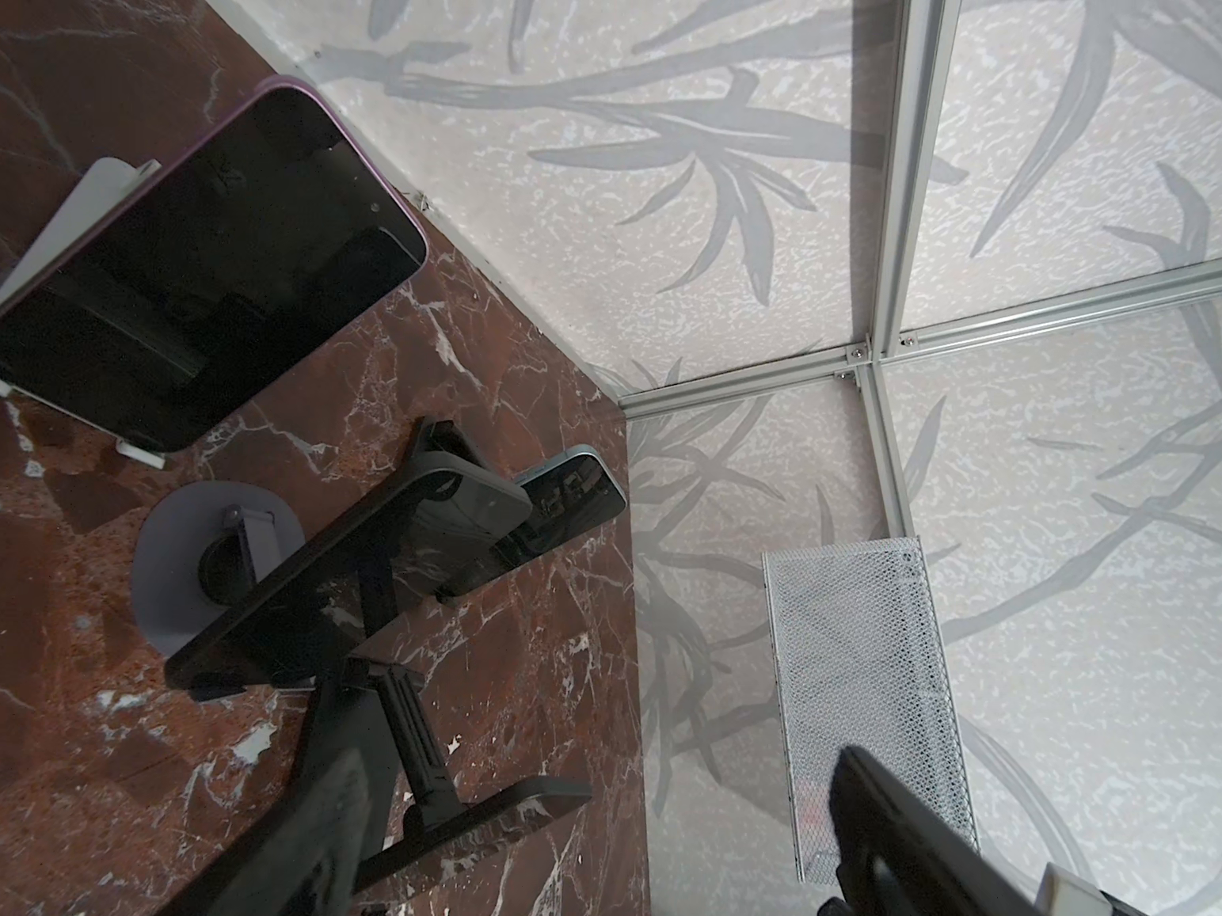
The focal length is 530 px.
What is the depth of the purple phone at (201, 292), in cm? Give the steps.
Actual span ~ 14.4 cm
Edge pixels: (64, 408), (363, 157)
Span in pixels = sqrt((363 - 64)**2 + (408 - 157)**2) = 390 px
Depth = focal length * actual span / span in pixels = 530 * 14.4 / 390 = 19.6 cm
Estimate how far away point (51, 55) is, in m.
0.229
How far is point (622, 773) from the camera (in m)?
0.660
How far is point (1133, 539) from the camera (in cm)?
61.8
